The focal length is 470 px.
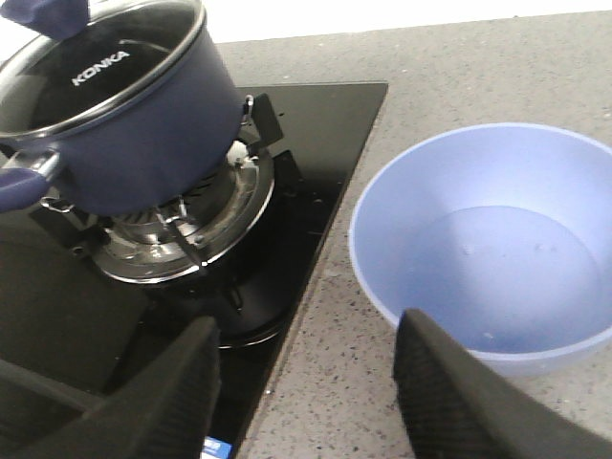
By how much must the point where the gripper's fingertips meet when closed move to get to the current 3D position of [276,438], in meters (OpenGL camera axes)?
(-0.020, -0.096, -0.158)

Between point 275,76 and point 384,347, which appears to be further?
point 275,76

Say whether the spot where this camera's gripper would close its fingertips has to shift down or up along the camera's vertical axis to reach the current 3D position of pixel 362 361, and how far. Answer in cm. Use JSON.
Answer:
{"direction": "down", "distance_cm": 5.6}

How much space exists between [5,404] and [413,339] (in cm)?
35.9

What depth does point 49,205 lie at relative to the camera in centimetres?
35.9

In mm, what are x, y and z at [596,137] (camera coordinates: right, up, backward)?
(210, 60, -347)

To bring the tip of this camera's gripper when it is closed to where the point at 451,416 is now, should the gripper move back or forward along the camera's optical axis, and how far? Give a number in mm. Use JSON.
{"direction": "back", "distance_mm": 37}

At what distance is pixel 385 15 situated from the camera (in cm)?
52.3

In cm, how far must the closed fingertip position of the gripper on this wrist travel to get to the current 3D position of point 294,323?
20.7

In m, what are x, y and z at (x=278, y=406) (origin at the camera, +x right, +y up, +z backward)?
(-0.019, -0.114, -0.287)

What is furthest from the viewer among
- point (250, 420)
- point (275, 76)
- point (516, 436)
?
point (275, 76)

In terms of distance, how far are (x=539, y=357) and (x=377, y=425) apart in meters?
0.109

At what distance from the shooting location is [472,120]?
1.301ft

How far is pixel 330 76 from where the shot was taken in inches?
19.88

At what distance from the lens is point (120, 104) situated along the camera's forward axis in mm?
271

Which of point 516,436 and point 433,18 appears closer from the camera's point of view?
point 516,436

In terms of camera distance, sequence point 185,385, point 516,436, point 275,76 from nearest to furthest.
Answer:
1. point 516,436
2. point 185,385
3. point 275,76

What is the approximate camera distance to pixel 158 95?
0.925ft

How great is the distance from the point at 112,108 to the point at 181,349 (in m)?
0.217

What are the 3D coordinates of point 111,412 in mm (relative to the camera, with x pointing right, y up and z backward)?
(-31, -30, -74)

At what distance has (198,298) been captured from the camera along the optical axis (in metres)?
0.356

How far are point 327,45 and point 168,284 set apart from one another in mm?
336

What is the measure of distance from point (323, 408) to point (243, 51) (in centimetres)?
46.8

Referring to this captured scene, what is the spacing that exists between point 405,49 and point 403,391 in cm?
44.9

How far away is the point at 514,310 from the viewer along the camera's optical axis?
271 mm

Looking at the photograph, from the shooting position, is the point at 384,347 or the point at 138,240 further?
the point at 138,240

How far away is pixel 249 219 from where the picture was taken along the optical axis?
383 millimetres
